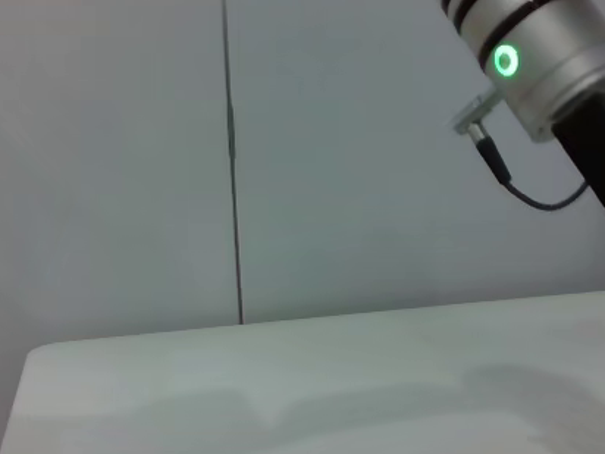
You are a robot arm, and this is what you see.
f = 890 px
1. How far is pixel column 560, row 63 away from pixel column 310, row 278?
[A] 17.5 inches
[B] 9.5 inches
A
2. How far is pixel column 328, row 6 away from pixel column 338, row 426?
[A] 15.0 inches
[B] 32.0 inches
A
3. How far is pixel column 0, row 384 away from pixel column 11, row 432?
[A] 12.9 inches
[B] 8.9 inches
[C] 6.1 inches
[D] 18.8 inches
B
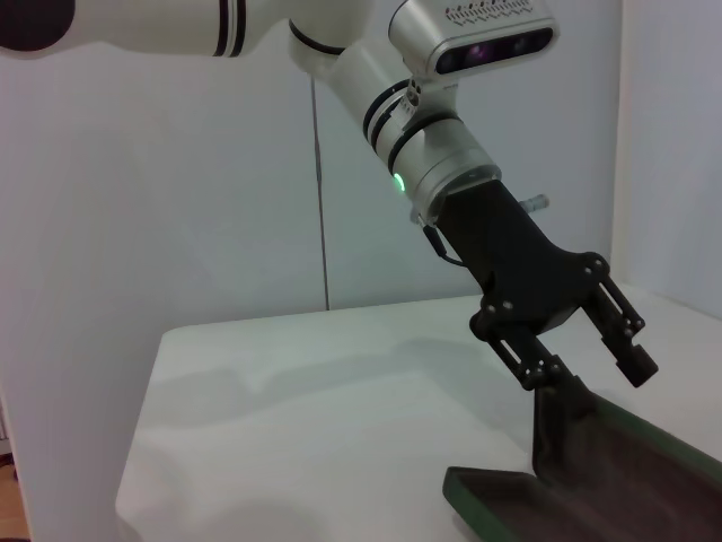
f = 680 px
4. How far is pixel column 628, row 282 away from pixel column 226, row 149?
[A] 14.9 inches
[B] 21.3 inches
B
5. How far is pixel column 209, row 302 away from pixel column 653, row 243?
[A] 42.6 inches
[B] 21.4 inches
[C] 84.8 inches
B
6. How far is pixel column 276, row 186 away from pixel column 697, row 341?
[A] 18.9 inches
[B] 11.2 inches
A
